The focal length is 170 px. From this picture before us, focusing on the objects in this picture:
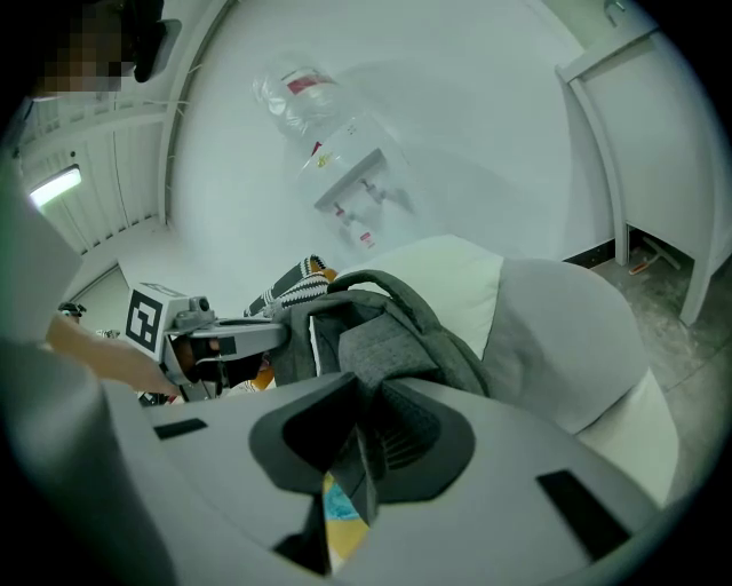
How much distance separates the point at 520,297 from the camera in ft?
0.67

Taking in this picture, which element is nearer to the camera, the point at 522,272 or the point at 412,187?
the point at 522,272

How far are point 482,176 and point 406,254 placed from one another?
49.4cm

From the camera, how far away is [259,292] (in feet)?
4.95

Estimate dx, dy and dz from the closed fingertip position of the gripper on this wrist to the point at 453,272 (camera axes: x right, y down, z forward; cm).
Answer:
(15.2, -7.4, 16.7)

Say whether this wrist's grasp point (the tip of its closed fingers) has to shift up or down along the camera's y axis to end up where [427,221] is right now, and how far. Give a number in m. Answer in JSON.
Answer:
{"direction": "up", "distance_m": 0.211}

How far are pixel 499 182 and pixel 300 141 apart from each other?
704 millimetres

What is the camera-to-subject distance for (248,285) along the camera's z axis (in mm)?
1530

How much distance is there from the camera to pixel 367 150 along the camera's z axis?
13.37 inches

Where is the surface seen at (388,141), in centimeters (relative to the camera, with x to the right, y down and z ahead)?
(4.6, -32.9, 32.2)

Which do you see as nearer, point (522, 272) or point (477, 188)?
point (522, 272)

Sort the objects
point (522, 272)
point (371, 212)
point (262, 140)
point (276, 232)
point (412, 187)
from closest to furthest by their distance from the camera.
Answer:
point (522, 272)
point (412, 187)
point (371, 212)
point (262, 140)
point (276, 232)

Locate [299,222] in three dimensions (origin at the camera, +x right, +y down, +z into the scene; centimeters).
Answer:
(-39.6, -35.9, 91.0)

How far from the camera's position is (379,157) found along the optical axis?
0.35 metres

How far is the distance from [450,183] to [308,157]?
1.697 ft

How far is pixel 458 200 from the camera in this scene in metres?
0.57

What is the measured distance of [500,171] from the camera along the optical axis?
1.484ft

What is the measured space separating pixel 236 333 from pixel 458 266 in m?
0.32

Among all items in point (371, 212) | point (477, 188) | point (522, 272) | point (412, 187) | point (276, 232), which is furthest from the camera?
point (276, 232)

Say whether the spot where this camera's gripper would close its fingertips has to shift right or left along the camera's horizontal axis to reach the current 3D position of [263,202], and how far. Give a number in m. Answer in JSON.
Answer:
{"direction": "left", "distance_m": 0.652}

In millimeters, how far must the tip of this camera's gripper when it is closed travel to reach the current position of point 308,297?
711

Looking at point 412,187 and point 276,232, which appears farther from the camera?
point 276,232

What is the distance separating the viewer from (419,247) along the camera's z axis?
1.091 feet

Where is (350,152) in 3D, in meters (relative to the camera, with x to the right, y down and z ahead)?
(-0.043, -0.322, 0.353)

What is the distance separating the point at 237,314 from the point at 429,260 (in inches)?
102.97

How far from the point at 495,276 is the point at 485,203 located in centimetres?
48.1

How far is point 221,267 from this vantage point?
1605 mm
